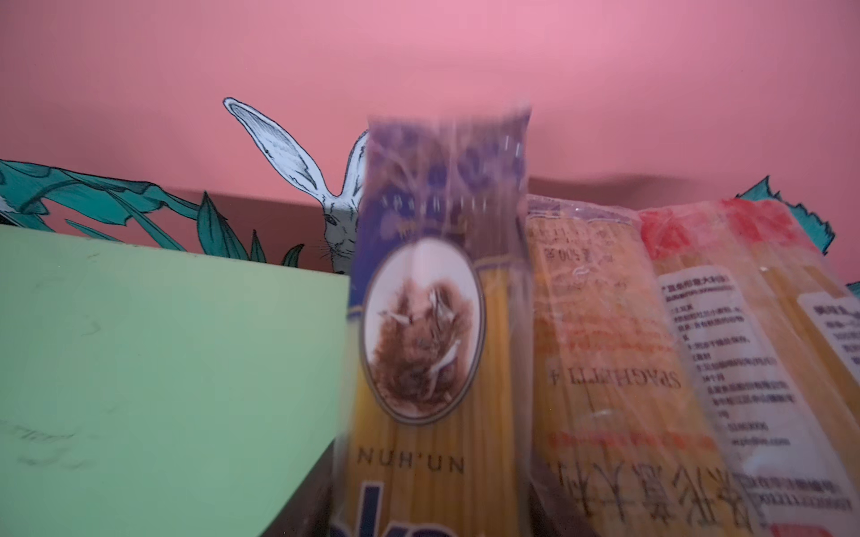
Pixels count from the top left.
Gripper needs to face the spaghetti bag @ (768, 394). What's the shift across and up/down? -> right by 12.5 cm, then up by 0.3 cm
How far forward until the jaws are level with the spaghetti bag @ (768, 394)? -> 1.7 cm
